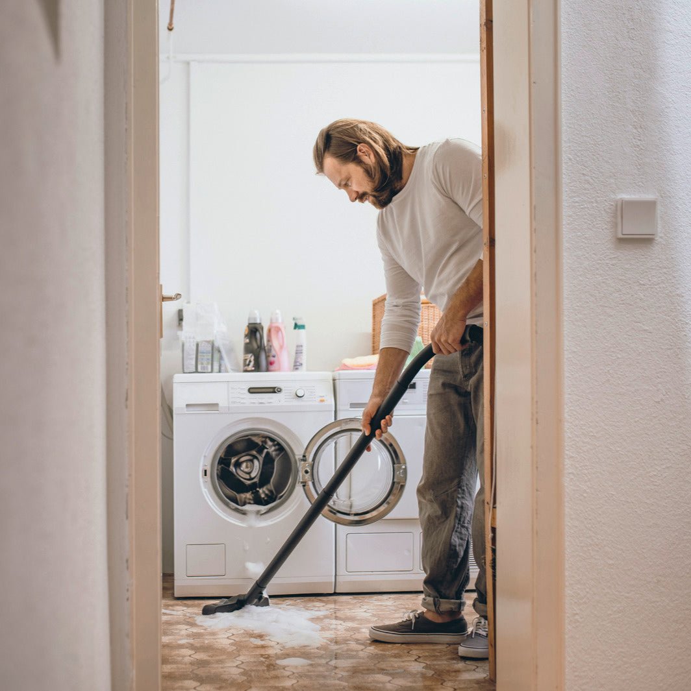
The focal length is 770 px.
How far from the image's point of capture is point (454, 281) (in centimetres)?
206

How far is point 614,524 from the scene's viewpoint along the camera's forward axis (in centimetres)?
129

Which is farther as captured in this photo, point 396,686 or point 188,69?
point 188,69

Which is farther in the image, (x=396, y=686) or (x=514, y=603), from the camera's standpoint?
(x=396, y=686)

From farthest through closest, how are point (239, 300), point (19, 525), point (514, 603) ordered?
point (239, 300) → point (514, 603) → point (19, 525)

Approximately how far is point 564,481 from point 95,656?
76 centimetres

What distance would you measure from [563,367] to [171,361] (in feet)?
7.93

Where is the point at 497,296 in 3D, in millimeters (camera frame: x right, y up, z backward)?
(304, 99, -1554)

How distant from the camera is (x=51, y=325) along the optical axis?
2.59 ft

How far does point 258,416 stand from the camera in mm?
2871

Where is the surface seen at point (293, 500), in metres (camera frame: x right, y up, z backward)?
(-0.19, -0.57, -2.85)

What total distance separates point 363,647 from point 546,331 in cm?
125

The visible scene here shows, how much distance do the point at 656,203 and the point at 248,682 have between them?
4.61 ft

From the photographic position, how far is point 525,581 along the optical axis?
4.37 feet

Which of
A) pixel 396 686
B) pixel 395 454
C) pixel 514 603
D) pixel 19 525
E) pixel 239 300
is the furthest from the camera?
pixel 239 300

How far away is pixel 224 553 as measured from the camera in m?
2.83

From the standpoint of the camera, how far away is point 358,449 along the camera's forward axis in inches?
89.3

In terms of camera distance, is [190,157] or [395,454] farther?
[190,157]

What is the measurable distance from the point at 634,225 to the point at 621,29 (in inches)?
13.3

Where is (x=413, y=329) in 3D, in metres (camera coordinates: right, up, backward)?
(0.21, 0.05, -2.35)

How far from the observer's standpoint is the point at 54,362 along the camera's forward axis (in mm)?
801

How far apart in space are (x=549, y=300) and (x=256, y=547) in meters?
1.87

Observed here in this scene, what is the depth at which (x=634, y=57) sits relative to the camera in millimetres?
1322
